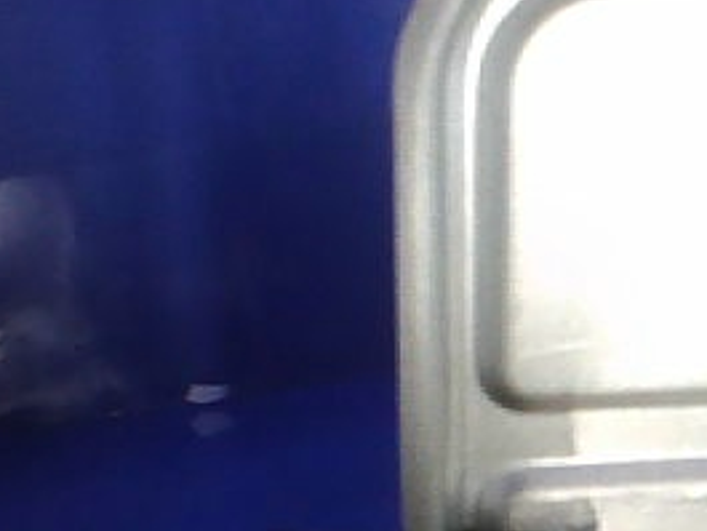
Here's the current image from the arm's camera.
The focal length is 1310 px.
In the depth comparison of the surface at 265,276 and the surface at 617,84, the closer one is the surface at 617,84.
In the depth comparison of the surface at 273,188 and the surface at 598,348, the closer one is the surface at 598,348.
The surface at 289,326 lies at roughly 34.8 centimeters from the camera.
